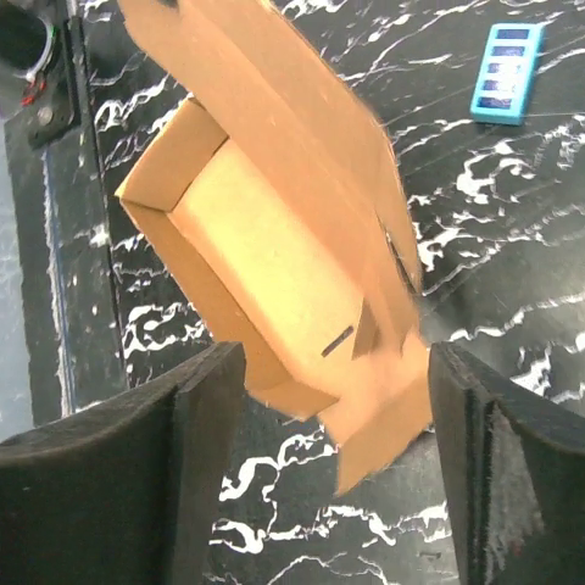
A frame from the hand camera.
Pulling the small blue ribbed block at [502, 85] to centre it in the picture: is the trailing edge its right or left side?
Right
With the gripper at the image centre, which of its sides is less likely to bump the small blue ribbed block at [502, 85], left or right?
Left
